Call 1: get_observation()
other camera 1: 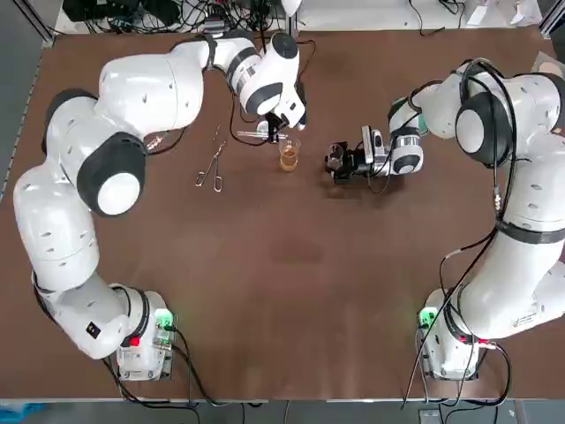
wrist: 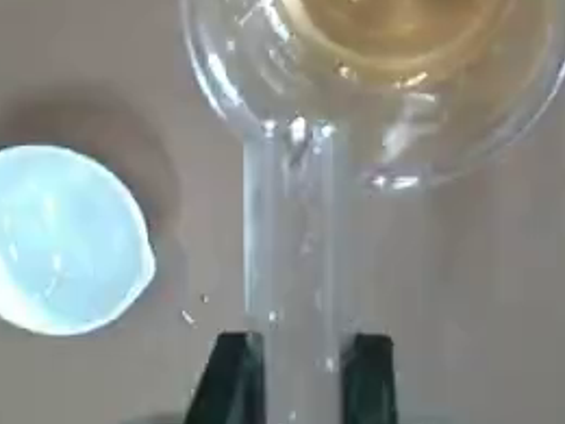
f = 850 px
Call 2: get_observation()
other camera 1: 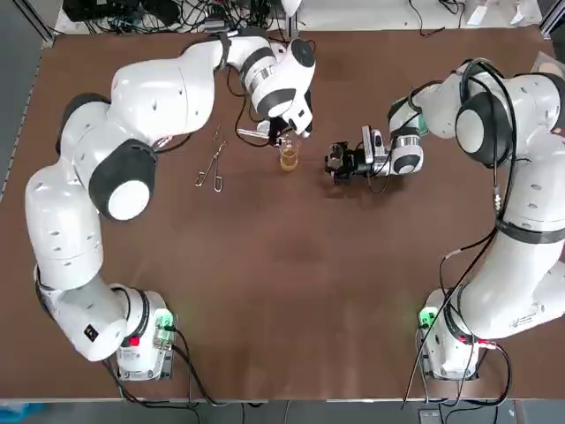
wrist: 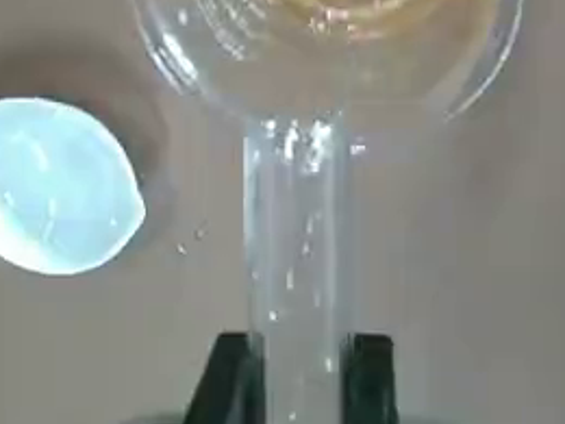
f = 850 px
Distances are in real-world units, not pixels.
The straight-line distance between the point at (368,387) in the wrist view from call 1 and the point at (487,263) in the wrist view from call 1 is 6.6 inches.
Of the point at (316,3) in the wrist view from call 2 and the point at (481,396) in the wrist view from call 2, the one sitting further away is the point at (481,396) in the wrist view from call 2.
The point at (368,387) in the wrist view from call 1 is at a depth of 5.2 inches.
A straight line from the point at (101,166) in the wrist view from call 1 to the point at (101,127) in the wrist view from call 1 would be 0.9 inches long.
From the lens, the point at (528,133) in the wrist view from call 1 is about 10.5 inches away.
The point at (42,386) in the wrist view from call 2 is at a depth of 14.7 inches.
